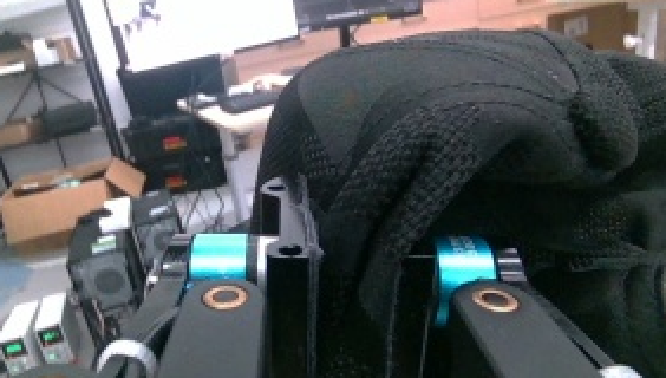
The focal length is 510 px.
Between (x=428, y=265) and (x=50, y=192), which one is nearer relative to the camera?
(x=428, y=265)

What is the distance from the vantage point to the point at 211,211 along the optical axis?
2526 millimetres

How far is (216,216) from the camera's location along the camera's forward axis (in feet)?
8.029

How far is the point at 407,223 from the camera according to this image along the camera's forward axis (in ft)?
0.267

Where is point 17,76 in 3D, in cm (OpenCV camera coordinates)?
(-174.6, -62.4, 267.2)

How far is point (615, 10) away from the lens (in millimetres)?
2346

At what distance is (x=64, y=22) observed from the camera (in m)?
2.671

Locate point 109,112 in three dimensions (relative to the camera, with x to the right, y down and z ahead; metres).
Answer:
(-1.237, -0.426, 2.734)

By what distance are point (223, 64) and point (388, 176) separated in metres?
1.802

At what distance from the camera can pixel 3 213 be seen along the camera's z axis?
7.036 ft

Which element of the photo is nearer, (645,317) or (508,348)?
(508,348)

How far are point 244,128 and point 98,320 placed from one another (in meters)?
0.707

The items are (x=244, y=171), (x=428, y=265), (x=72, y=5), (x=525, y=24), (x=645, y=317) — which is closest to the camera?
(x=428, y=265)

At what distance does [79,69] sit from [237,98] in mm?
1638

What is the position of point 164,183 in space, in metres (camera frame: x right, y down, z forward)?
(-0.940, -0.033, 2.775)

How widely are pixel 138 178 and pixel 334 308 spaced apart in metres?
2.683

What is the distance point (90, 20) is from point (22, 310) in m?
1.775

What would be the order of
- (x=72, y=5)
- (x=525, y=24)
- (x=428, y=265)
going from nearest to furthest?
1. (x=428, y=265)
2. (x=72, y=5)
3. (x=525, y=24)

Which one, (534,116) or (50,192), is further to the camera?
(50,192)

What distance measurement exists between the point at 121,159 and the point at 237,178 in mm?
1229

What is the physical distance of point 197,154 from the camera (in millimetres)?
2738

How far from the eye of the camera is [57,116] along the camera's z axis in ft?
8.517

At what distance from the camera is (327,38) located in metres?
2.512
